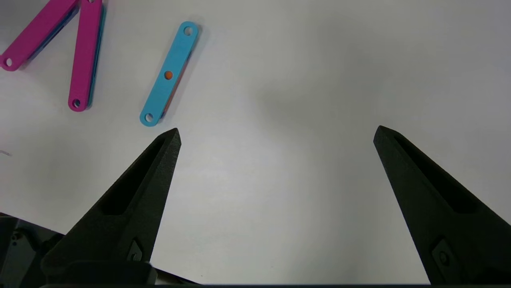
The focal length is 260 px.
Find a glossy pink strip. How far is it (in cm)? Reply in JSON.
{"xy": [32, 35], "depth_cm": 27.6}
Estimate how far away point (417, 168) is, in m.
0.094
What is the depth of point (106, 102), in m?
0.294
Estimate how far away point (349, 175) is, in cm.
29.0
